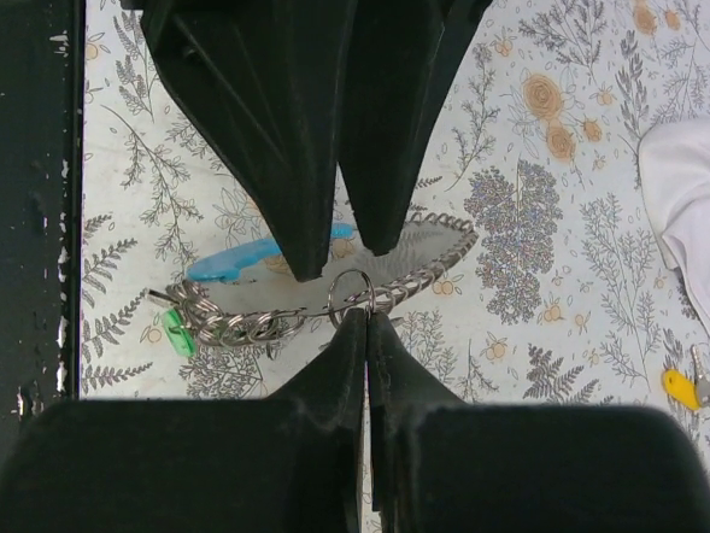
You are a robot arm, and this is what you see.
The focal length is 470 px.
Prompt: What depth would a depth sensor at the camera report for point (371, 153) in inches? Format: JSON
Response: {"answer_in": 5.8}

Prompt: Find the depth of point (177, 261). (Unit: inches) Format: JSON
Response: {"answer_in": 11.1}

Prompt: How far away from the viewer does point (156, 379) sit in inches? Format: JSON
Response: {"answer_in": 10.7}

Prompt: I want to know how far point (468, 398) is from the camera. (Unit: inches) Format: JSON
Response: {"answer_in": 12.9}

